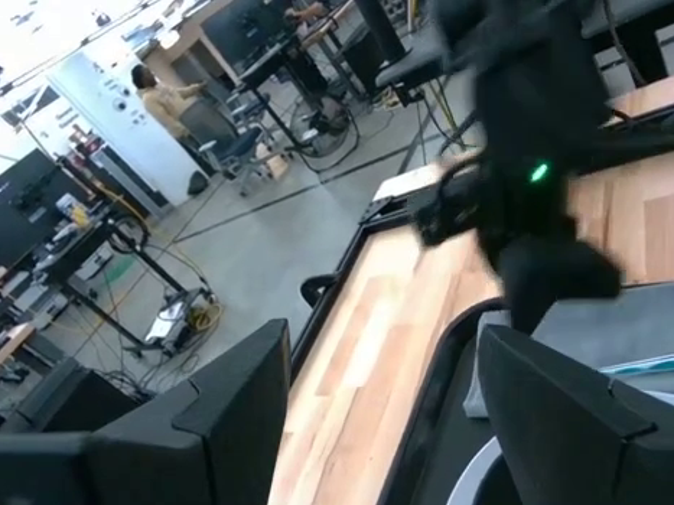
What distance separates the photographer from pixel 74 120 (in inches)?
203.80

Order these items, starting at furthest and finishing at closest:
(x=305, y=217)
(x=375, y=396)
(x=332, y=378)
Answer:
(x=305, y=217), (x=332, y=378), (x=375, y=396)

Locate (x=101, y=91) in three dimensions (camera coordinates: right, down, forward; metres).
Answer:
(-2.647, -1.811, 5.271)

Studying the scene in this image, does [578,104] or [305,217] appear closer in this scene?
[578,104]

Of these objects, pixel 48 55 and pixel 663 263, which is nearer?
pixel 663 263

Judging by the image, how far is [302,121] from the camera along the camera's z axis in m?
4.541

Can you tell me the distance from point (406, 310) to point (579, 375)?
0.572 metres

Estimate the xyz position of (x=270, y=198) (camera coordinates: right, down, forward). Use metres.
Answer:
(-0.647, -0.527, 4.584)

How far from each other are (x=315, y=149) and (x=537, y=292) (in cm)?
436.4

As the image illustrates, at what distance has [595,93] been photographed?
8.69 inches

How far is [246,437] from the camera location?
72 mm

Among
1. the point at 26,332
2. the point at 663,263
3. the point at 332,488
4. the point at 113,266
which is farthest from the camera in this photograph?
the point at 113,266

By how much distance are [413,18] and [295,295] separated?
199.1cm

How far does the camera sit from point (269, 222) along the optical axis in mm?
4129

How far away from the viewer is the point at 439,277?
65.0 cm

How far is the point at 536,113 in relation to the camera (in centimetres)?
22.9

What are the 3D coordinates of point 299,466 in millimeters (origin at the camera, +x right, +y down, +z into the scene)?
(-45, 256, 553)

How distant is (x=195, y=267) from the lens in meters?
4.401

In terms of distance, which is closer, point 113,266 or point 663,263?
point 663,263

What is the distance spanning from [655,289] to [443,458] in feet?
0.812

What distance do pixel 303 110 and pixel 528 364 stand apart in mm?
4633

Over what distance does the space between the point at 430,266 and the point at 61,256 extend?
2939 millimetres

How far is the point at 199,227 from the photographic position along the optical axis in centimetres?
518.3
